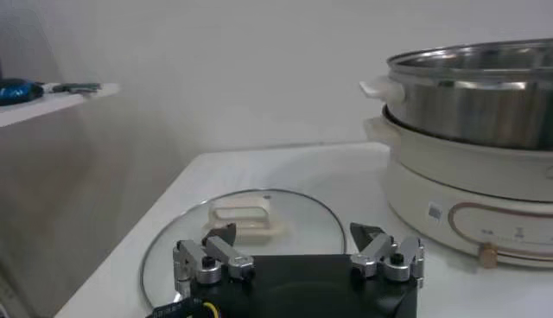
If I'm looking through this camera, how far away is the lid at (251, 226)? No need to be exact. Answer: 39 centimeters.
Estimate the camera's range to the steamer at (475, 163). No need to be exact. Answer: 29 centimeters.
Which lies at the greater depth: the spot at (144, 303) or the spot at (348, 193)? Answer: The spot at (348, 193).
